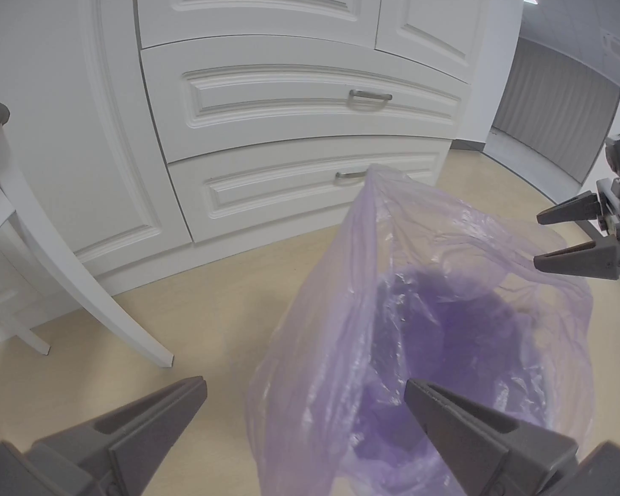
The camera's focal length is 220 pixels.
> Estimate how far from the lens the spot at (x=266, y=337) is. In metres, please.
about 0.389 m
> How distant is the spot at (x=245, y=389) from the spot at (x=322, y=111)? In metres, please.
about 0.522 m
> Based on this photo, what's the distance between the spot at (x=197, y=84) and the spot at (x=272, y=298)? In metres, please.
about 0.411 m
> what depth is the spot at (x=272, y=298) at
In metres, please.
about 0.456 m
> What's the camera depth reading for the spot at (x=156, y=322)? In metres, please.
about 0.384 m
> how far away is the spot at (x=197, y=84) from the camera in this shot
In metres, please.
about 0.264 m
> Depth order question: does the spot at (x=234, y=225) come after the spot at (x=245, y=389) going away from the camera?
yes
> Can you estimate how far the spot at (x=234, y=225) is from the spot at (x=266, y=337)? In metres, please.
about 0.248 m
